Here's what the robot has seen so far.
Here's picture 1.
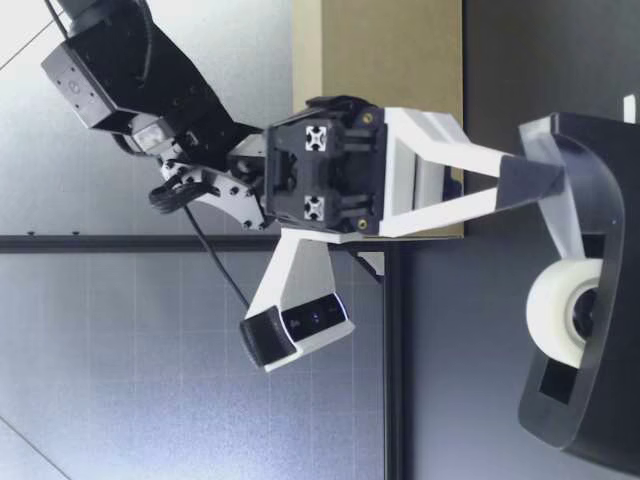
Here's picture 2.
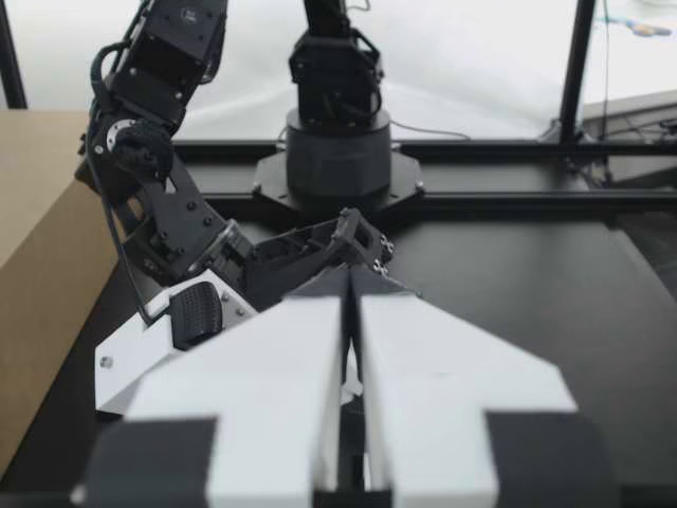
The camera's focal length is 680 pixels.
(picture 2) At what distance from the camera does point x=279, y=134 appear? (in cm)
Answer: 92.0 cm.
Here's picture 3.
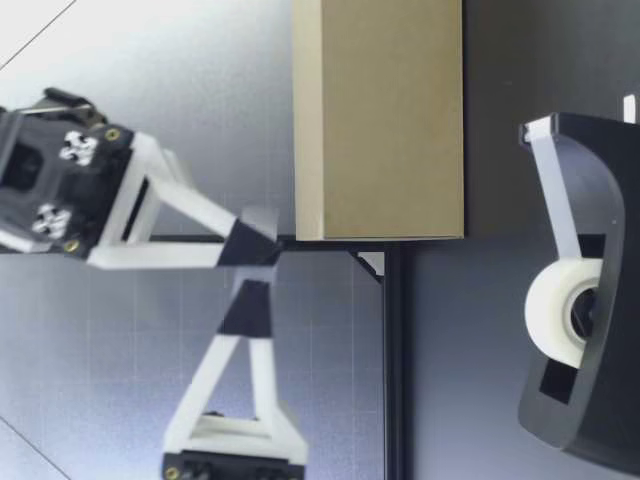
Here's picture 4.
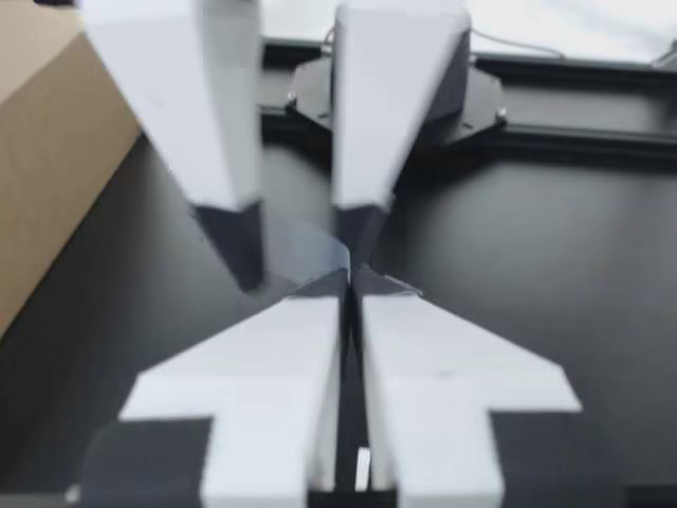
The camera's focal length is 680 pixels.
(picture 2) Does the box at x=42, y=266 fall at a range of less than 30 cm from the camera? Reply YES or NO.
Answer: NO.
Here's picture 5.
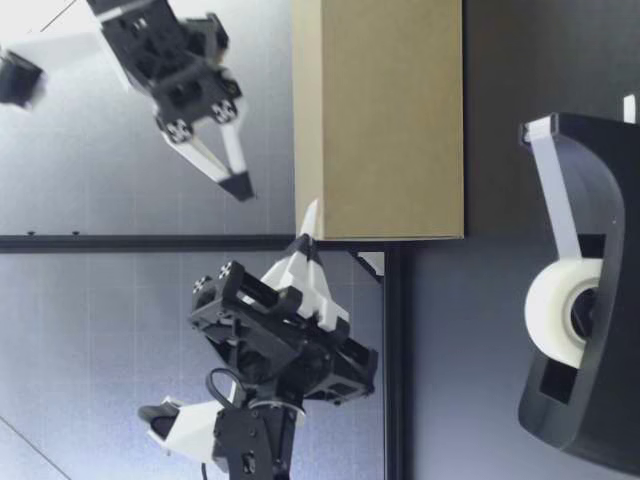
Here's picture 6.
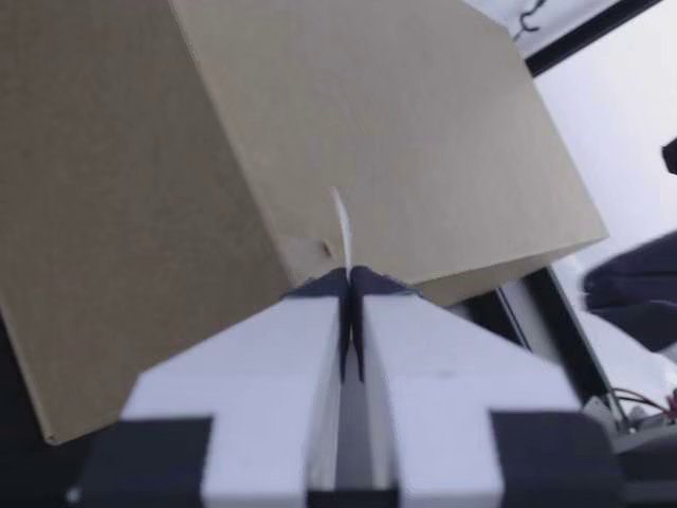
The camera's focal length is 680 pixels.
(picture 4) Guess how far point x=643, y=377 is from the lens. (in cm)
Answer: 39.1 cm.
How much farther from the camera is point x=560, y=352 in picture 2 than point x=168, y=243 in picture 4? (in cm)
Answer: 8.8 cm.
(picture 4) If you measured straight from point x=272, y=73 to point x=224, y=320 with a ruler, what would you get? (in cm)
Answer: 36.9 cm.
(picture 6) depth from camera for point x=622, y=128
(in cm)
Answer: 70.7 cm.
